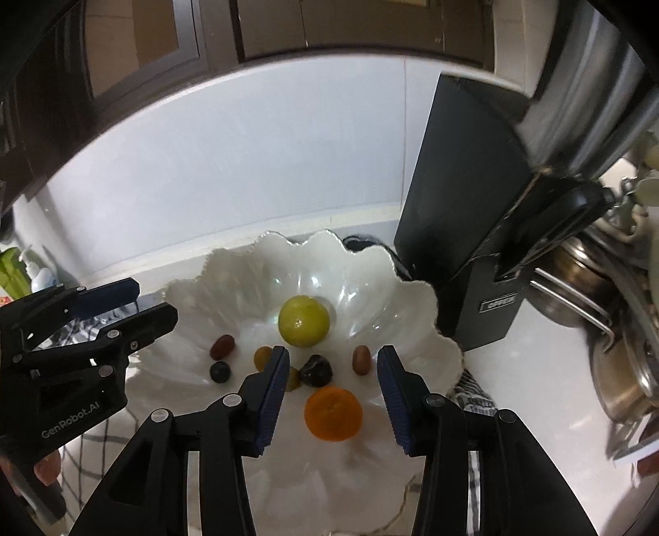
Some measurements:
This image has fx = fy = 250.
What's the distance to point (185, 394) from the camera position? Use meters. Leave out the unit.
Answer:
0.202
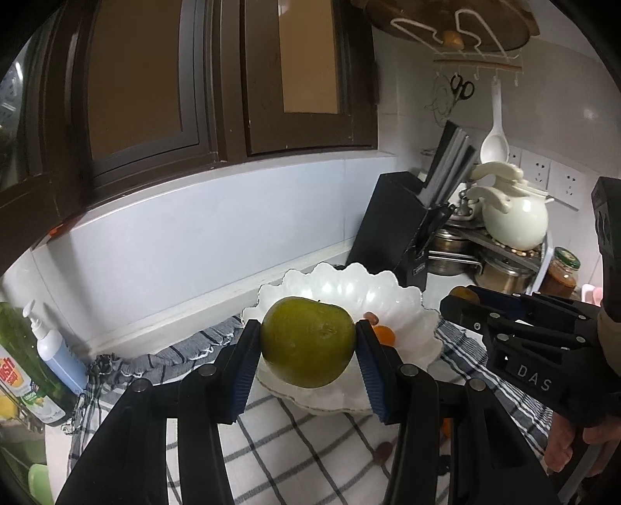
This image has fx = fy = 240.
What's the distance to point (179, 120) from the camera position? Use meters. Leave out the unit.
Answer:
0.356
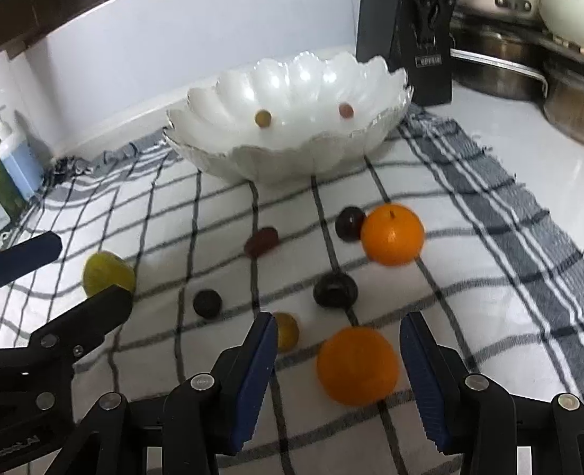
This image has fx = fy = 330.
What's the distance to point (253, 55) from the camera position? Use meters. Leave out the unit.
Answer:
0.473
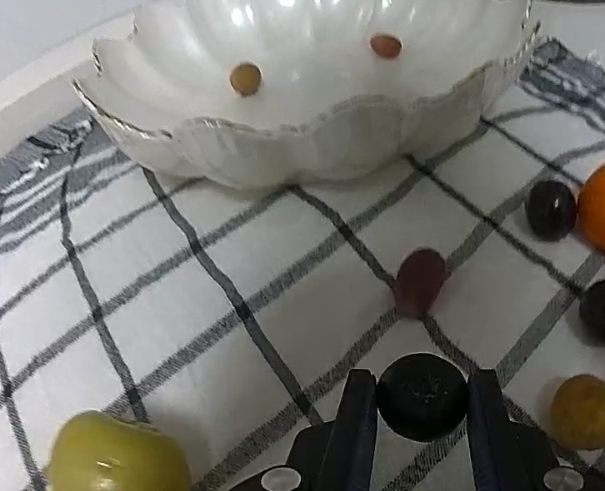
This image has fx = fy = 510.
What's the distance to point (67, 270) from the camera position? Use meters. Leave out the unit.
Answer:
0.264
